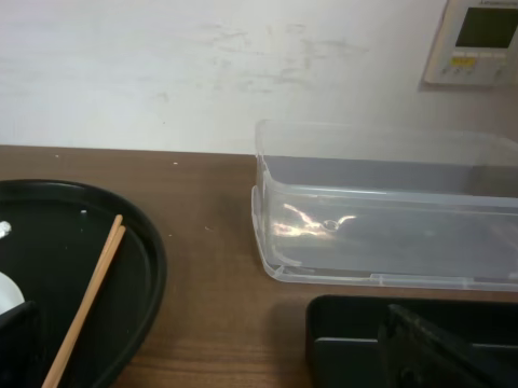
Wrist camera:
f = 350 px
Okay, so there's the shallow black tray at <58, 213>. Is the chopstick at <85, 307> closer to the camera than that, or farther? -> Closer
which way does the shallow black tray at <58, 213> move in the image to get to the chopstick at <85, 307>, up or down? -> Down
Right or left? Which way must the chopstick at <85, 307> be moved for it to appear horizontally centred in the photo? -> Right
State whether the fingertips appear to the right or left of the shallow black tray at <58, 213> in the image. -> Right
